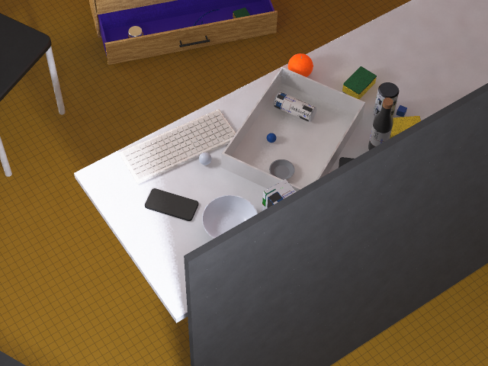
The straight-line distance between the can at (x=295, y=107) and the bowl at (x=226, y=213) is 0.4m.
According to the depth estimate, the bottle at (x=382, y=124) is 2.9m from the camera.
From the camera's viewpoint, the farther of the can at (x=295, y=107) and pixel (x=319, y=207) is the can at (x=295, y=107).
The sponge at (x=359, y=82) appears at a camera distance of 3.1m.
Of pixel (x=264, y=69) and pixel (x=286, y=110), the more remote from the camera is pixel (x=264, y=69).
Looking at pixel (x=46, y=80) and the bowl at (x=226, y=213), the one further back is pixel (x=46, y=80).
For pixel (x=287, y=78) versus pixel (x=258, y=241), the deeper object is pixel (x=287, y=78).
